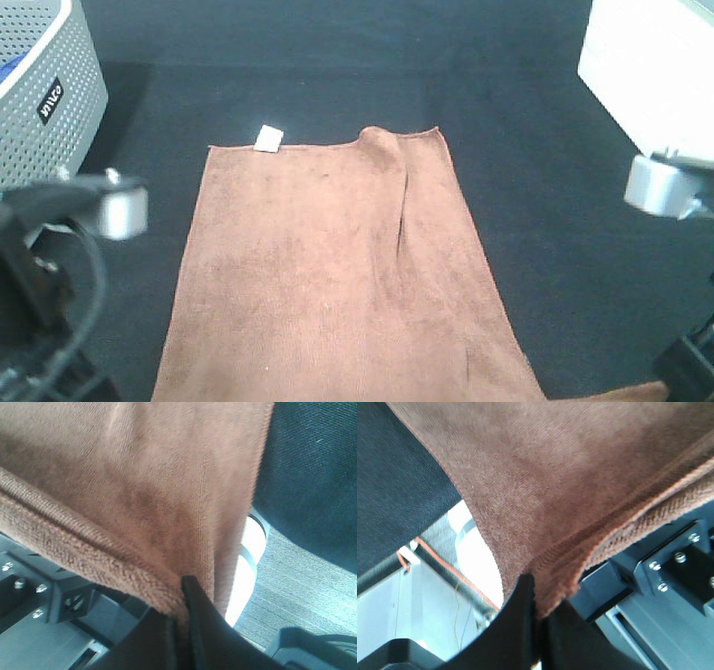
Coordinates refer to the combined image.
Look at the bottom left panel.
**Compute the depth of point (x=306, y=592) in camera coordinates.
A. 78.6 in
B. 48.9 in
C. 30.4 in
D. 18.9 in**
B

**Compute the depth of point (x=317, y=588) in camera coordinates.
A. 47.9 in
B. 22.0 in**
A

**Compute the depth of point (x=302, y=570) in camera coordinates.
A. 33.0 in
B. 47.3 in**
B

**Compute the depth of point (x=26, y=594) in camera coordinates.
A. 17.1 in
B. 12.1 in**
B

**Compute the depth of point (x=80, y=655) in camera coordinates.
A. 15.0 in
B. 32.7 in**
A

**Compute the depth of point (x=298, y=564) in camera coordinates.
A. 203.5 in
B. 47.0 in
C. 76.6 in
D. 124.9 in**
B

